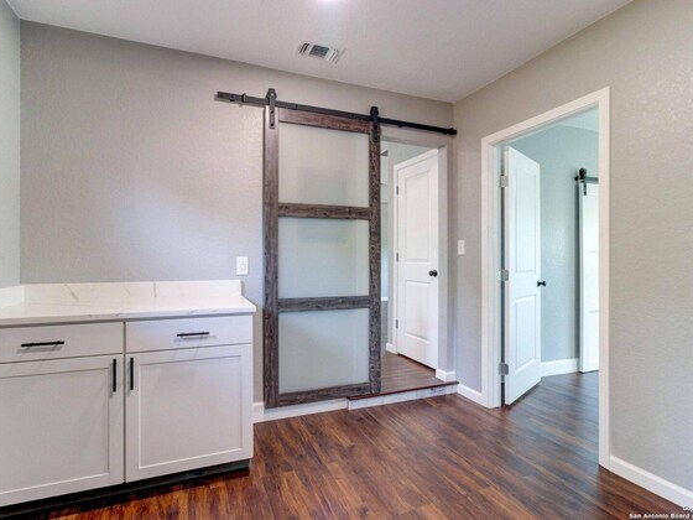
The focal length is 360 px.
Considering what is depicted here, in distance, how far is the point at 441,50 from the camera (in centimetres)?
240

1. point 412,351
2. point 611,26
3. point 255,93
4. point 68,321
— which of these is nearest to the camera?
point 68,321

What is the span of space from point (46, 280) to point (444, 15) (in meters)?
2.74

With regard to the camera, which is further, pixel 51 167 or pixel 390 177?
pixel 390 177

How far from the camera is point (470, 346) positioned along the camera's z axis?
120 inches

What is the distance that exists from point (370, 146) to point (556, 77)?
1.29m

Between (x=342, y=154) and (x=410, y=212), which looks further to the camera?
(x=410, y=212)

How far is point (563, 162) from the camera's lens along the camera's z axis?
3.74 m

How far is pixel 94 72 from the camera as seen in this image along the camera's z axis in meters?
2.18

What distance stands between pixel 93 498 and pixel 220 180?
1885 millimetres

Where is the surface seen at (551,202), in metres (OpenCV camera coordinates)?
(2.03, -0.57, 3.66)

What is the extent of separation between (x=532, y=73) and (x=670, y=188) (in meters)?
1.21

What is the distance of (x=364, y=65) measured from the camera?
2576 millimetres

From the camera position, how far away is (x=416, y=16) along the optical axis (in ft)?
6.77

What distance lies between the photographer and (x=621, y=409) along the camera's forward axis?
199 centimetres

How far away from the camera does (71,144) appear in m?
2.13

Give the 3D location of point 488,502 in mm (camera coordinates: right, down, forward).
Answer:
(677, 1159, 1757)

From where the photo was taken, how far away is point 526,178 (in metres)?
3.20

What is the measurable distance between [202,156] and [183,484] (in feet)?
6.38

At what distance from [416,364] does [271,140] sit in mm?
2556

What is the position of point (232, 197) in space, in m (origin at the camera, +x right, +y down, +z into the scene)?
(-0.79, -0.43, 2.49)

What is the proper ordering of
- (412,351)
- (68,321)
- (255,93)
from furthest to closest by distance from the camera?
(412,351), (255,93), (68,321)
